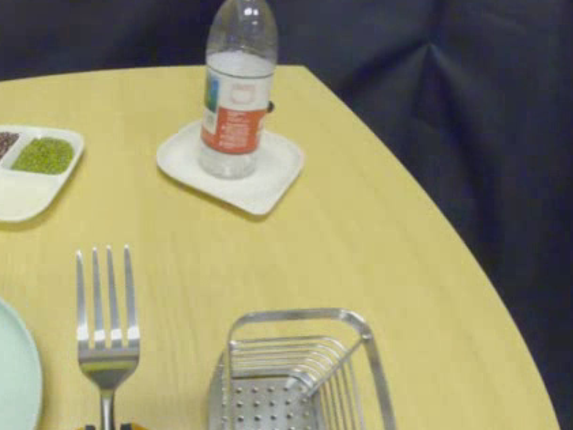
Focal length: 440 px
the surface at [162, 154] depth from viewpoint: 0.447 meters.
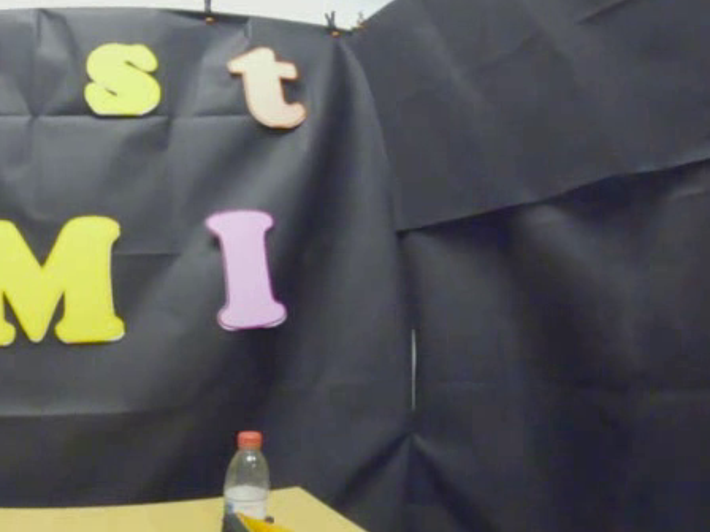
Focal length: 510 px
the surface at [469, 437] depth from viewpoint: 1.117 meters.
